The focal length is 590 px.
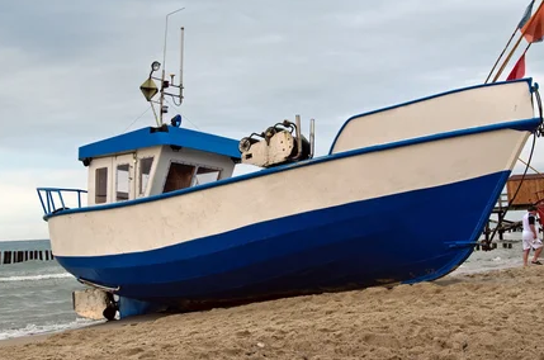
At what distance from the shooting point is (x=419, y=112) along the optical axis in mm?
6839

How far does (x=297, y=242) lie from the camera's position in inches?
253

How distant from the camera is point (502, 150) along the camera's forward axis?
233 inches

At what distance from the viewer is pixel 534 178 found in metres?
32.9

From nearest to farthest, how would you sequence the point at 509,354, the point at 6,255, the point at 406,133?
1. the point at 509,354
2. the point at 406,133
3. the point at 6,255

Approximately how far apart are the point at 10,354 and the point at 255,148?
131 inches

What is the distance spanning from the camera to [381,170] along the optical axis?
6.07 metres

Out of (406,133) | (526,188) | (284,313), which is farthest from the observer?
(526,188)

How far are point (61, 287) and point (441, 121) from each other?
1551 centimetres

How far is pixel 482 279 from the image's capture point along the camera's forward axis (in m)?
8.34

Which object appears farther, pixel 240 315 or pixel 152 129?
pixel 152 129

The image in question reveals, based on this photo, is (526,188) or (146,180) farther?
(526,188)

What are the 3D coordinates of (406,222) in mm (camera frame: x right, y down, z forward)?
(1394, 439, 6162)

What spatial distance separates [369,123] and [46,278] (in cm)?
2298

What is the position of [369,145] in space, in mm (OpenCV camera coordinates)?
(1147, -410, 6945)

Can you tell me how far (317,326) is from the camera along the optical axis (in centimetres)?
457

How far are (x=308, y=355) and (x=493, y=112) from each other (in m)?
4.00

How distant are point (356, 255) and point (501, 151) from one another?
1830mm

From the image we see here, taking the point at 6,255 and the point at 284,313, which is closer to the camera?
the point at 284,313

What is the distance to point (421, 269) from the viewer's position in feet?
21.2

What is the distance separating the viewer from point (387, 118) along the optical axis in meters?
6.95

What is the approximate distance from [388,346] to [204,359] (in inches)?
46.4

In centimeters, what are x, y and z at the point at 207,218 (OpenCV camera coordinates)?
(-75, 45, 690)
